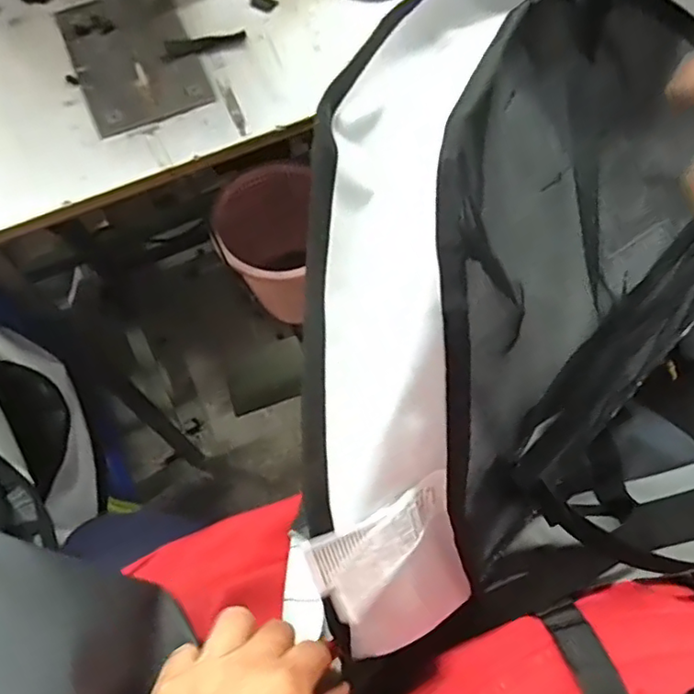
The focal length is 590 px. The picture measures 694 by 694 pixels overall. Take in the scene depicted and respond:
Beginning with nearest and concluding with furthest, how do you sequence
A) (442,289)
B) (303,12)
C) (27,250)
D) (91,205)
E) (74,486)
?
(442,289)
(91,205)
(303,12)
(74,486)
(27,250)

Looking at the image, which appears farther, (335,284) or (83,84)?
(83,84)

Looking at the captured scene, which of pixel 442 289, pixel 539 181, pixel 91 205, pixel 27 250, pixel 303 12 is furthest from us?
pixel 27 250

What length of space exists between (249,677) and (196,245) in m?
1.06

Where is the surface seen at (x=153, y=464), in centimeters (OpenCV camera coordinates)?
(-34.7, 22.1, 111.0)

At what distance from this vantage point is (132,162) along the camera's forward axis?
0.50m

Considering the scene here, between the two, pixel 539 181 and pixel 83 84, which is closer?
pixel 539 181

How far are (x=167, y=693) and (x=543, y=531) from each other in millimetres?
236

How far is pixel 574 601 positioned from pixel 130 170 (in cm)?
44.8

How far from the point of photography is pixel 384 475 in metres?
0.28

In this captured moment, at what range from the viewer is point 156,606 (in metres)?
0.33

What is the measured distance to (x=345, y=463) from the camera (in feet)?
0.93

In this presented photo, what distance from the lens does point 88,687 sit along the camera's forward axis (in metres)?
0.25

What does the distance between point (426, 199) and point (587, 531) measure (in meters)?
0.22

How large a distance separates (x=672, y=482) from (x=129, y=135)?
1.626ft

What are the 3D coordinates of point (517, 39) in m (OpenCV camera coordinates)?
(0.106, -0.185, 0.379)

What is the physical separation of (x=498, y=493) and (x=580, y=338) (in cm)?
11.8

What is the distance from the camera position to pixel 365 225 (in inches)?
11.14

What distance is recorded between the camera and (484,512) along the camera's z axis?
13.82 inches

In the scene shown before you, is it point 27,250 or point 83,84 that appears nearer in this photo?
point 83,84

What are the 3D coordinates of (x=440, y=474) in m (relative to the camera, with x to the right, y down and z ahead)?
(0.050, 0.069, 0.306)

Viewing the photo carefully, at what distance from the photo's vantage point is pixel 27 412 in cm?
62.4

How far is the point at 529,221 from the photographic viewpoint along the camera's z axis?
400 millimetres
